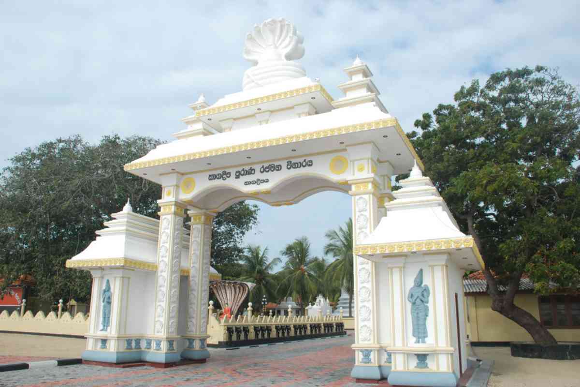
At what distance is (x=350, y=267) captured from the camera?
2998cm

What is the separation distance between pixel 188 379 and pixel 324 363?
3.82m

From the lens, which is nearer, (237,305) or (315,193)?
(315,193)

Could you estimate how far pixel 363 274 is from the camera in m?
7.97

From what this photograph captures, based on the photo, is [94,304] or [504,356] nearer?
[94,304]

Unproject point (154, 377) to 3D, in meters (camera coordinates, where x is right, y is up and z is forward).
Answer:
(-2.35, -3.18, 8.24)

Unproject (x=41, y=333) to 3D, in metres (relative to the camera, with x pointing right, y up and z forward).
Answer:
(-9.93, -5.58, 19.05)

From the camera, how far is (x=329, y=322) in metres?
24.5

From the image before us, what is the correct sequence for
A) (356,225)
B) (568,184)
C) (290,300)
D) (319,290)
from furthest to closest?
(290,300) → (319,290) → (568,184) → (356,225)

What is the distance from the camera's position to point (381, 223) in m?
7.70

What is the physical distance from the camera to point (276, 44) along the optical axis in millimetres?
11578

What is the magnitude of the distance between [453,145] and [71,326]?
1541 centimetres

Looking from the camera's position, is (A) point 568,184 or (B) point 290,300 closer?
(A) point 568,184

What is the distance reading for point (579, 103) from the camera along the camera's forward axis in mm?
13414

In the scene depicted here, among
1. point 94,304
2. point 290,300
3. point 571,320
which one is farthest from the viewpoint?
point 290,300

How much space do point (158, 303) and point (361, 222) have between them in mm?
4605

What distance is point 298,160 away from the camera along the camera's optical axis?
9.34 metres

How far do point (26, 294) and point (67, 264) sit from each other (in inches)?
730

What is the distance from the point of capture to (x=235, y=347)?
1561 cm

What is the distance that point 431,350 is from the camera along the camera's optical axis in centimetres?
677

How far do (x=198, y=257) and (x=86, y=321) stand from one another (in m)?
9.77

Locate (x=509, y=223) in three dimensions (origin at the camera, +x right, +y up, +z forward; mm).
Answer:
(6428, -872, 13961)

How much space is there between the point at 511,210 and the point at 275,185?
26.1ft
